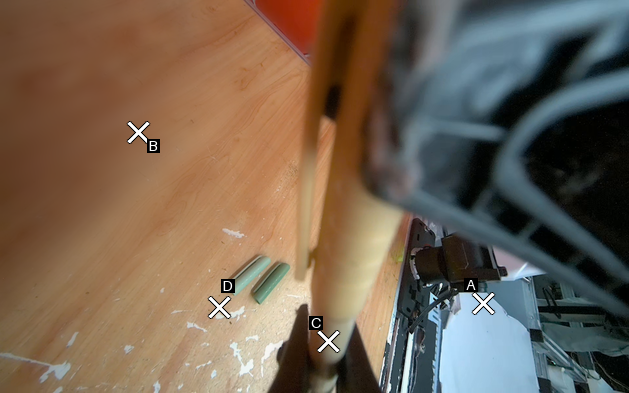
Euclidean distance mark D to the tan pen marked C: 10 in
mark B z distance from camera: 11 in
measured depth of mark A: 21 in
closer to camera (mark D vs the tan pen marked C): The tan pen marked C
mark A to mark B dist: 29 in
